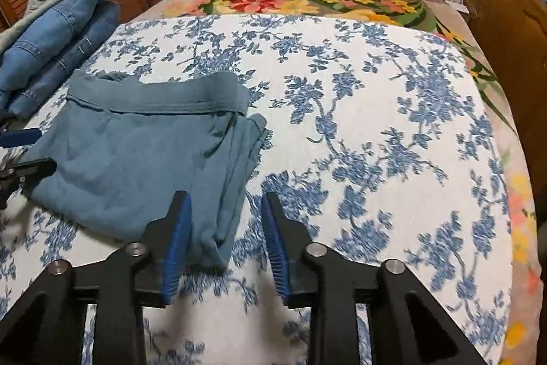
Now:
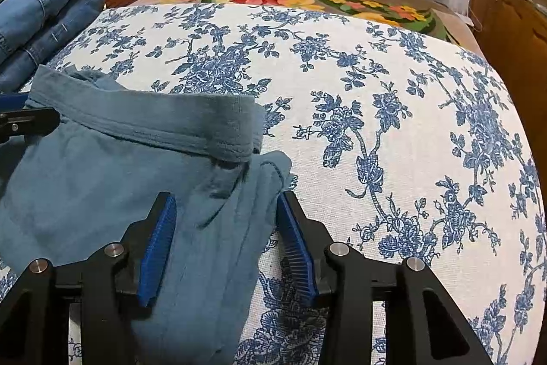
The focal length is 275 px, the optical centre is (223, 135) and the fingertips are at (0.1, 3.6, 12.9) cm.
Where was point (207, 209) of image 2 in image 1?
[210, 145]
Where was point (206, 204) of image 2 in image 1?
[209, 141]
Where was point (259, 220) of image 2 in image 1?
[244, 156]
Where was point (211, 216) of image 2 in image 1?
[213, 148]
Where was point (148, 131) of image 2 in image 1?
[168, 109]
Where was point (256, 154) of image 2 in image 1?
[243, 116]
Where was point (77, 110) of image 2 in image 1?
[110, 101]
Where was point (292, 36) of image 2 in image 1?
[273, 37]
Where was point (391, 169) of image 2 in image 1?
[343, 123]
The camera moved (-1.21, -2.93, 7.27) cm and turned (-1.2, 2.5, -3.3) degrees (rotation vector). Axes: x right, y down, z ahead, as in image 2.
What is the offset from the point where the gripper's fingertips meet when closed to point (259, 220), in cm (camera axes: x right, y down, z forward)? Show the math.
Match in image 1: (244, 156)
Lens distortion: small
With the camera's turn undone = (244, 156) rotated by (1.2, -2.5, 3.3) degrees = (231, 151)
Disparity in y = 151 - 220 = -69 px
Pixels from centre = 151 - 135 = 16 px
Depth = (focal length * move down - pixels from centre * move ahead) / disparity = (275 * (-2.93) - 16 * 7.27) / (-69) = (-805.75 - 116.32) / (-69) = -922.07 / (-69) = 13.4 cm
Right of the camera ≈ 1.8 cm
Down from the camera ≈ 4.3 cm
From the fingertips = (right, down, depth) - fingertips = (1.8, 4.3, 13.4) - (0.1, 3.6, 12.9) = (1.7, 0.7, 0.5) cm
Between the fingers? yes
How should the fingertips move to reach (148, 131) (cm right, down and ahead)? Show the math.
Match in image 1: (168, 109)
Lens distortion: small
With the camera's turn undone = (168, 109) rotated by (1.2, -2.5, 3.3) degrees = (157, 99)
Disparity in y = 99 - 131 = -32 px
Pixels from centre = 99 - 135 = -36 px
Depth = (focal length * move down - pixels from centre * move ahead) / disparity = (275 * (-2.93) - (-36) * 7.27) / (-32) = (-805.75 - (-261.72)) / (-32) = -544.03 / (-32) = 17.0 cm
Right of the camera ≈ -4.8 cm
Down from the camera ≈ -0.3 cm
From the fingertips = (right, down, depth) - fingertips = (-4.8, -0.3, 17.0) - (0.1, 3.6, 12.9) = (-4.9, -3.9, 4.1) cm
Between the fingers? no
